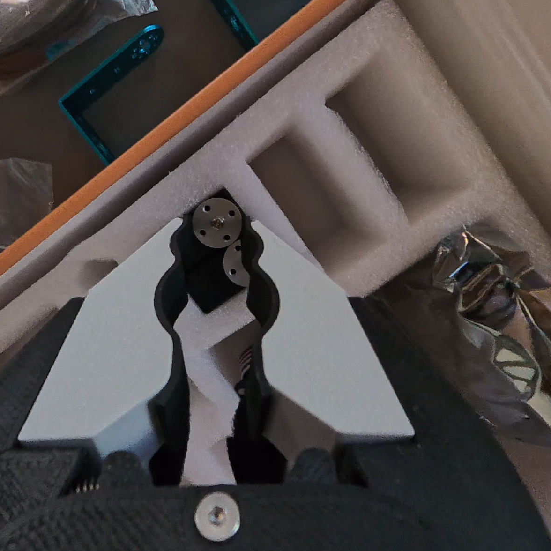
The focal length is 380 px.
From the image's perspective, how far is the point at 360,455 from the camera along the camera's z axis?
0.066 meters

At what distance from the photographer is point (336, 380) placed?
0.077 meters

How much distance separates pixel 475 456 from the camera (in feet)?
0.223

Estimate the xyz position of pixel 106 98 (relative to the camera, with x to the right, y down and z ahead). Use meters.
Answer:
(-0.095, -0.100, 0.194)

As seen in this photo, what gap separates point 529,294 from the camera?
0.145 m

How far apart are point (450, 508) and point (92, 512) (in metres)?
0.050

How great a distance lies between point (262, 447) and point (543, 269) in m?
0.132

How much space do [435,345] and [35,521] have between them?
0.164m

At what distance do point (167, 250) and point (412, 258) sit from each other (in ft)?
0.314

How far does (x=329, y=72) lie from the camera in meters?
0.136

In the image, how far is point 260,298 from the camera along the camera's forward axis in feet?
0.349

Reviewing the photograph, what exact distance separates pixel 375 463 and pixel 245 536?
0.080ft

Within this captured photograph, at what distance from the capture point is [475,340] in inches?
6.27

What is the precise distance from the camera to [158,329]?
0.083 m

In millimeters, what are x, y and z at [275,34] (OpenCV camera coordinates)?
(-1, -81, 123)

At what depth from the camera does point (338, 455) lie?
67 millimetres

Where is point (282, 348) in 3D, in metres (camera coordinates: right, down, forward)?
(0.000, 0.015, 0.082)
